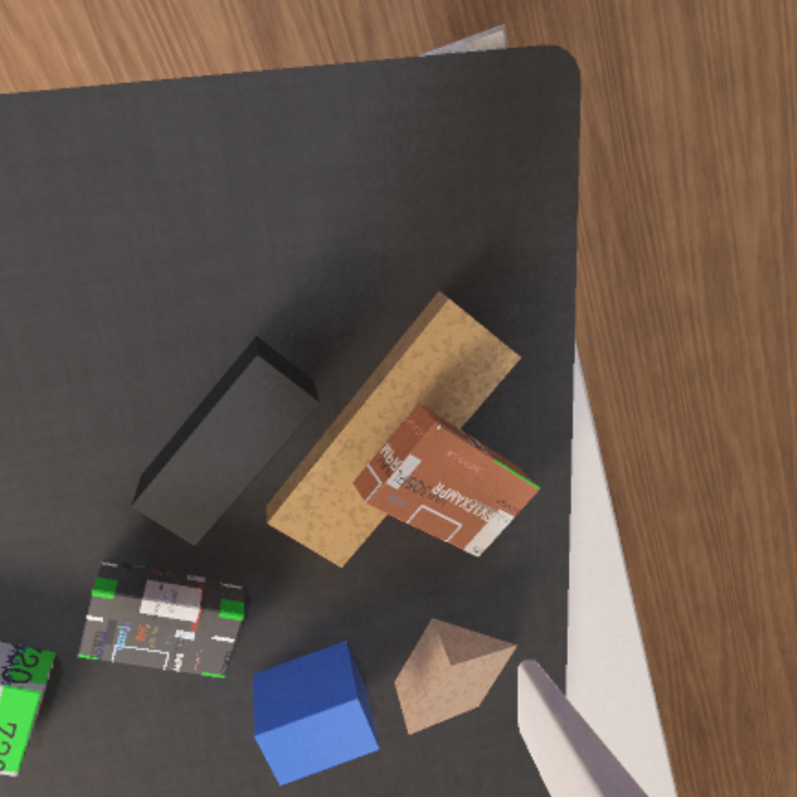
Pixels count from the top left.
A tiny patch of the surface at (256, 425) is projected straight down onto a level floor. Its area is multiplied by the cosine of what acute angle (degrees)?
Around 0°
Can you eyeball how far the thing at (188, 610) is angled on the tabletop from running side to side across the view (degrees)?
Around 19°
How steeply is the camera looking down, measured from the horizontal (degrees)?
Around 67°
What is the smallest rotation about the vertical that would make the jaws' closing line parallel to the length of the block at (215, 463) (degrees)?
Around 48°
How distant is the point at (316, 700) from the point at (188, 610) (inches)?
Around 3.0 inches
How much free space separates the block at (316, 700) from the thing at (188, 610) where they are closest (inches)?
Around 0.9 inches
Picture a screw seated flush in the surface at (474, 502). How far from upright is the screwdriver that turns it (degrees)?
Around 19°
